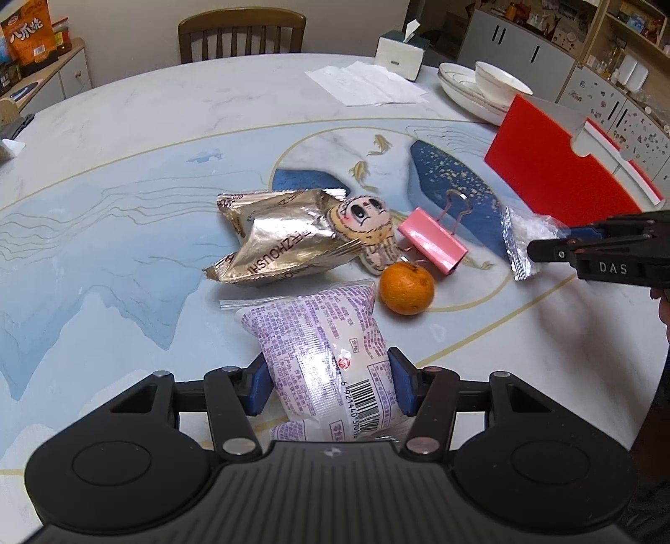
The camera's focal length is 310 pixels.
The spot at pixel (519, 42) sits 144.2 cm from the camera.
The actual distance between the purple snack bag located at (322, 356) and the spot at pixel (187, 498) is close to 8.7 cm.
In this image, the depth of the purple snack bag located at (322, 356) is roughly 12.5 cm.
